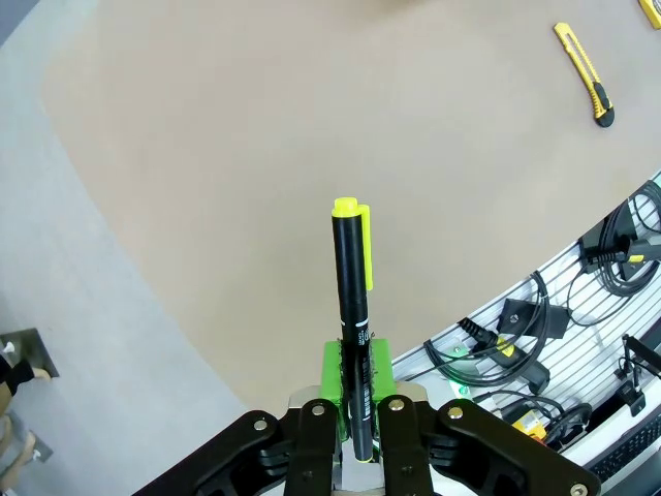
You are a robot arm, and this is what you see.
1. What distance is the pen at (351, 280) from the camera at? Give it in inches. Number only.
5
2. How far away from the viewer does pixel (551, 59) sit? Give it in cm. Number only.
35
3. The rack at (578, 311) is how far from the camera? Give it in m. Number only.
0.59
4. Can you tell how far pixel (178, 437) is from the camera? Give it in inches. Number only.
62
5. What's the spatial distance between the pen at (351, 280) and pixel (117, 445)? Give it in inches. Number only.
86
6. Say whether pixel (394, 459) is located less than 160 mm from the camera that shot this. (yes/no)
yes
